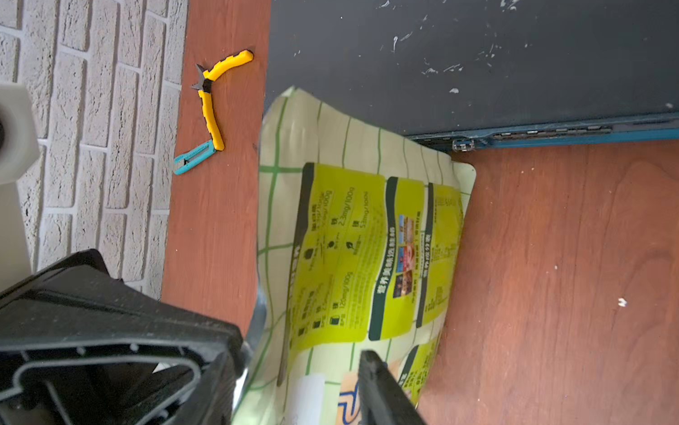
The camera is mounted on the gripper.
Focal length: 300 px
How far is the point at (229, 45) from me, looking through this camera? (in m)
0.484

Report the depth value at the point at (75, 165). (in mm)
508

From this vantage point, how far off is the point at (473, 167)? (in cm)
25.9

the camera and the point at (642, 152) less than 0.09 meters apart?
No

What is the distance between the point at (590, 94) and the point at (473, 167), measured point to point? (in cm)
8.4

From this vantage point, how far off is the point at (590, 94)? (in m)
0.187

